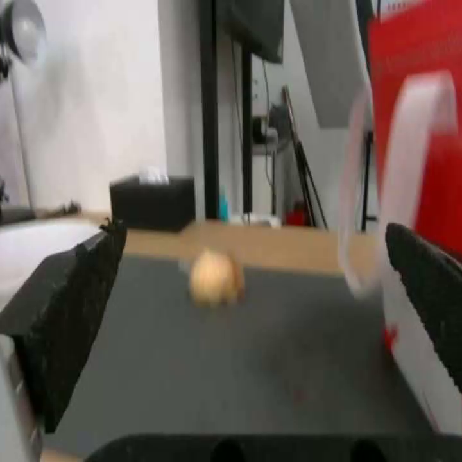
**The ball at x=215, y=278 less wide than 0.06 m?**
no

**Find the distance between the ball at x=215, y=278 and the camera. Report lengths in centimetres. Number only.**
49.1

